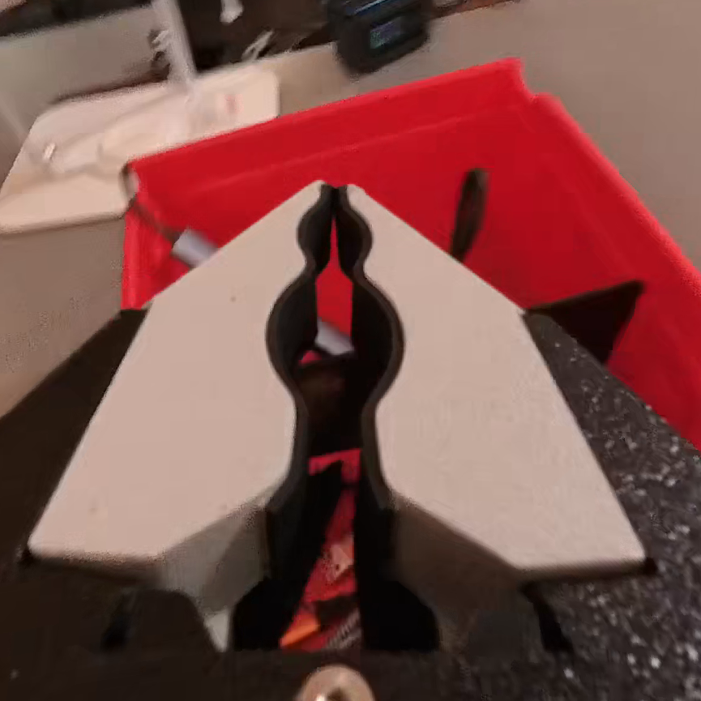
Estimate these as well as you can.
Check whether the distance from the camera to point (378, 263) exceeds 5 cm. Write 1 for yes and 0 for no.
1
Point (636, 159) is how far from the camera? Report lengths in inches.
Close to 16.3 in.
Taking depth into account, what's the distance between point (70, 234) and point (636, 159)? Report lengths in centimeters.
~39.3 cm
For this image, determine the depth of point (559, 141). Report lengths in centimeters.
It's roughly 30.0 cm from the lens.
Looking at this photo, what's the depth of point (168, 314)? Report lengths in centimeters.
Point (168, 314) sits about 9.4 cm away.
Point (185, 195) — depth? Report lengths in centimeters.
Depth: 34.7 cm.
